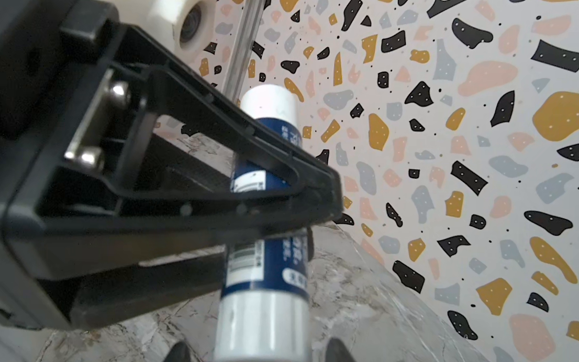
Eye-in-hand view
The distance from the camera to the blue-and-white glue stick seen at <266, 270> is 4 inches.
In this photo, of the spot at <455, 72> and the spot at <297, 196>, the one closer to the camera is the spot at <297, 196>.
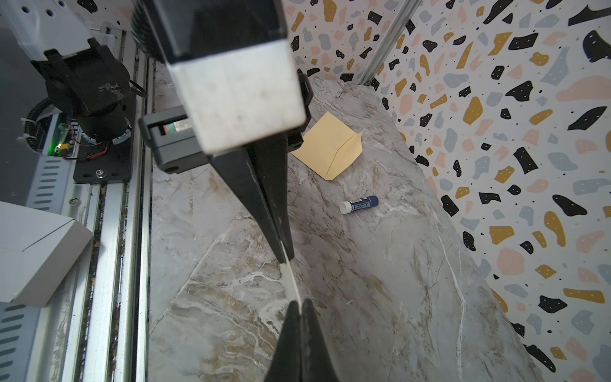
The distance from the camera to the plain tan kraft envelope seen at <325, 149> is 22 inches.
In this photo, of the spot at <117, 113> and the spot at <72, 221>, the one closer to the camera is the spot at <72, 221>.
